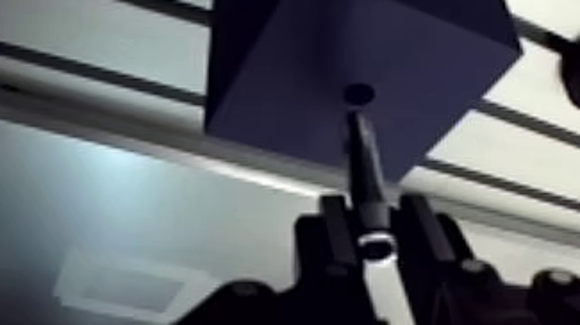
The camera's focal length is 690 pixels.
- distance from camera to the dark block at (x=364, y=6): 18cm
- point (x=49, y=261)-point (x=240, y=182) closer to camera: Point (x=240, y=182)
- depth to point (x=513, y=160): 36cm
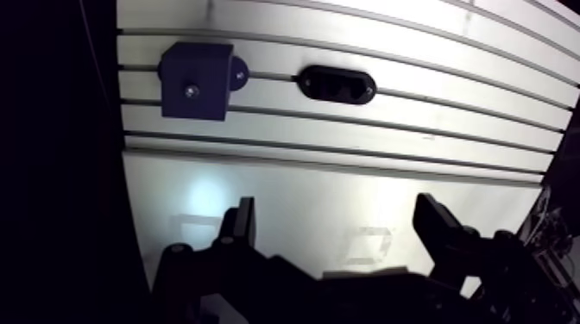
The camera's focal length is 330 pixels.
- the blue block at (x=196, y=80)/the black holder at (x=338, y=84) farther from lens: The black holder
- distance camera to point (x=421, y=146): 48cm
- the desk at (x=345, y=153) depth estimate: 49cm
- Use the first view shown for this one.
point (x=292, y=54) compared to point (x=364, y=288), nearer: Point (x=364, y=288)
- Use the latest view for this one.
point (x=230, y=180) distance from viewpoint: 49cm
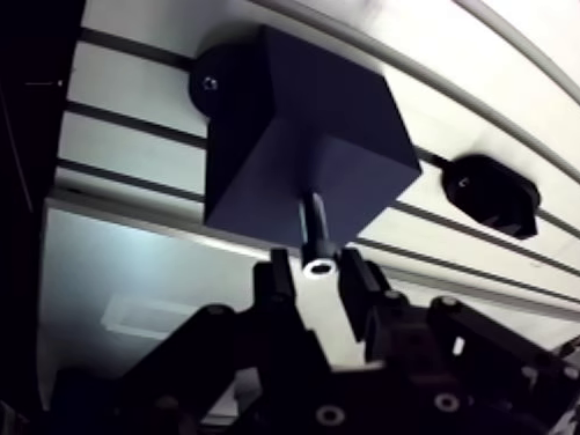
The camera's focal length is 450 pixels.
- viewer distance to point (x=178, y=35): 20cm
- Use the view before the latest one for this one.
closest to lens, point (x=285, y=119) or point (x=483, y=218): Point (x=285, y=119)
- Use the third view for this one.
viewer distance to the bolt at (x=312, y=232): 18cm
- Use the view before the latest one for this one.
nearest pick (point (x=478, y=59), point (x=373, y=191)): Point (x=478, y=59)
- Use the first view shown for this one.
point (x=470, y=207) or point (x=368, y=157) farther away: Point (x=470, y=207)
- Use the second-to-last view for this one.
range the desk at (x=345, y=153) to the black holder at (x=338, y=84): 12cm
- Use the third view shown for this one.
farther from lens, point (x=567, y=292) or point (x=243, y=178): Point (x=567, y=292)
